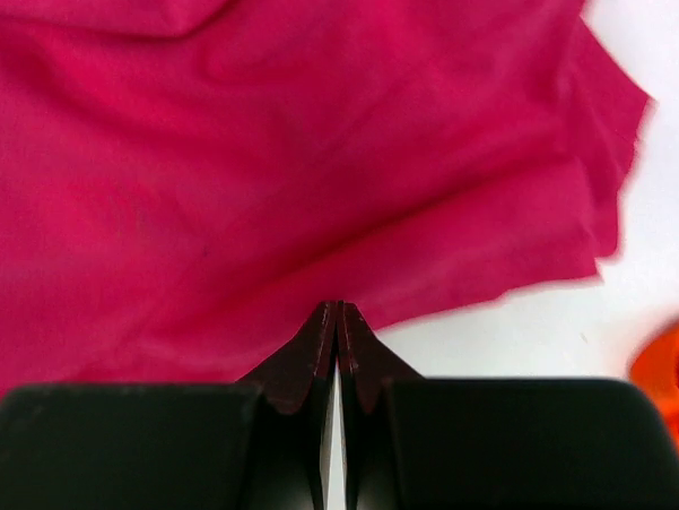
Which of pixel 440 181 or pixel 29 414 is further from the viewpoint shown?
pixel 440 181

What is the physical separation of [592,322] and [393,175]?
0.15 metres

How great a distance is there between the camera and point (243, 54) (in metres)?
0.15

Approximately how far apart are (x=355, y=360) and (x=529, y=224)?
139mm

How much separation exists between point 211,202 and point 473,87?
0.366ft

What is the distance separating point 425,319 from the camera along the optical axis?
8.28 inches

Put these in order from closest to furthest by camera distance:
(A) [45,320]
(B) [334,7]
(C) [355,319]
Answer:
(C) [355,319], (B) [334,7], (A) [45,320]

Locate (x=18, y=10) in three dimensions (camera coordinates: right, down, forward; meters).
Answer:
(-0.093, -0.071, 0.126)

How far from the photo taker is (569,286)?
0.23 m

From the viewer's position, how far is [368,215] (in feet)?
0.61

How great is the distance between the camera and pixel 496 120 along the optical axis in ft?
0.60

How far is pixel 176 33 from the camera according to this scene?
0.461ft

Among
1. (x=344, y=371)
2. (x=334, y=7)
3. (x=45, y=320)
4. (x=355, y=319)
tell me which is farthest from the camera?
(x=45, y=320)

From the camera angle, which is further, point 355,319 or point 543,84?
point 543,84

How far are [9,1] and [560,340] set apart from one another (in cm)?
27.4

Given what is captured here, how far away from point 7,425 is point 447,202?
179 mm

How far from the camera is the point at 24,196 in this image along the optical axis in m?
0.15

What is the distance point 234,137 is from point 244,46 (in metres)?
0.03

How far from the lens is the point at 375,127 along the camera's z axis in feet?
0.56

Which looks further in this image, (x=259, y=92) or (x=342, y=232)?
(x=342, y=232)

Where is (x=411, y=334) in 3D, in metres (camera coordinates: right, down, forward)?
(0.034, 0.037, 0.213)

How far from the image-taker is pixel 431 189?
18.7 cm

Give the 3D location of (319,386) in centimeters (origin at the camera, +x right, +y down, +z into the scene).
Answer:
(-0.4, 2.3, 7.8)
